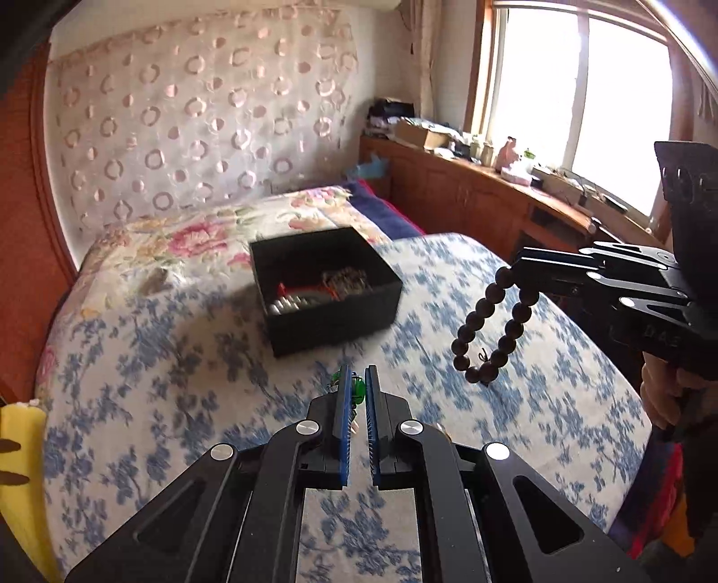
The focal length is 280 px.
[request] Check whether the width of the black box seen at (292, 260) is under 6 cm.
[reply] No
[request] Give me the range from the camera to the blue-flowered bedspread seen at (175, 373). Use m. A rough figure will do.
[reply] It's roughly 0.21 m from the lens.
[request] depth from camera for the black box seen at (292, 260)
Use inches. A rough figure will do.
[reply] Close to 12 in.
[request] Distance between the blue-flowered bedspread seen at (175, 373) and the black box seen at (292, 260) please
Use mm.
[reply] Around 183 mm, point to point.
